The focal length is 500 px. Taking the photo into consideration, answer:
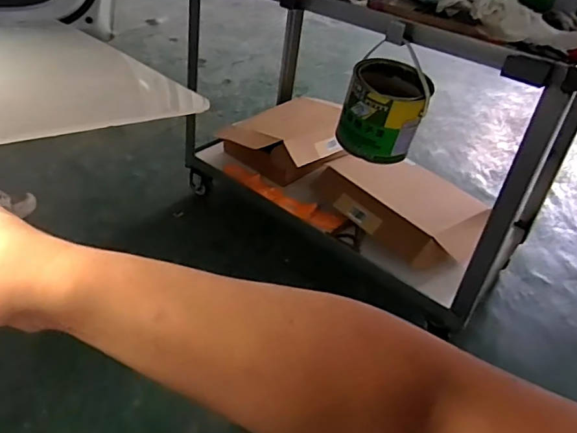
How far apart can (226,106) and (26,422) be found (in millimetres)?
1478

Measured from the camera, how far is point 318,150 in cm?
136.8

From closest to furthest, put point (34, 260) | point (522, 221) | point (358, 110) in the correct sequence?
point (34, 260) < point (358, 110) < point (522, 221)

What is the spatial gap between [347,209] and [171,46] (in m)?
1.67

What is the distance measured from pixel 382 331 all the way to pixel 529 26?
76.9 cm

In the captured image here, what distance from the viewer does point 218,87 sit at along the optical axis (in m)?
2.21

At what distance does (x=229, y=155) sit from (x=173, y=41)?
54.65 inches

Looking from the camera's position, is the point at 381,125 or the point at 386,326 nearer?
the point at 386,326

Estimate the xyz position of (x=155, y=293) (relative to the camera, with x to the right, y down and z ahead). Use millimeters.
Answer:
(-77, 44, 288)

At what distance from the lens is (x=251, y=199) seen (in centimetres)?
140.7

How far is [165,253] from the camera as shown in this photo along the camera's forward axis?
1463mm

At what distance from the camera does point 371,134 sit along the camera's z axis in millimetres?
951

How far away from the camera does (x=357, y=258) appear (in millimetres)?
1228

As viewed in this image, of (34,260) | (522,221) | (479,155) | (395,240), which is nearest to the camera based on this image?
(34,260)

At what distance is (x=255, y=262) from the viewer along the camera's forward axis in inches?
57.18

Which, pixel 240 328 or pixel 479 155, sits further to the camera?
pixel 479 155

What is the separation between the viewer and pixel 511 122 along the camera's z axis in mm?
2069

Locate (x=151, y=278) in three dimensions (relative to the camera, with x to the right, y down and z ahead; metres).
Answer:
(-0.081, 0.036, 0.295)

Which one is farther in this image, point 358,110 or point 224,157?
point 224,157

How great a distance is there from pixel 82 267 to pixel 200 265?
1177mm

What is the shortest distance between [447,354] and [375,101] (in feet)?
2.22

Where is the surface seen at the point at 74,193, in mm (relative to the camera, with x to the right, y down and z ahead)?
(-643, -70, 1462)

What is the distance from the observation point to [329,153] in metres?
1.35
